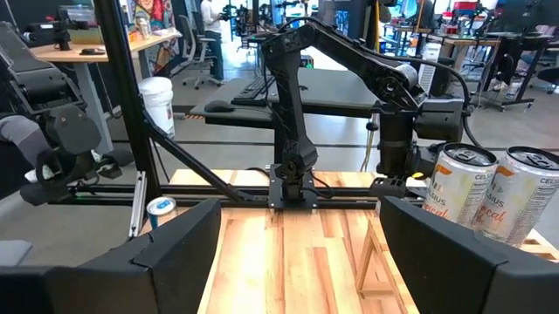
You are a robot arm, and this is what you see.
Could you figure out which of the point at (84,228) and the point at (300,208) is farther away?
=> the point at (84,228)
Which of the point at (79,53) and the point at (300,290) is at the front, depth-wise?
=> It looks like the point at (300,290) is nearer.
how far apart the point at (300,275) and the point at (79,53)
=> It comes to 231.3 cm.
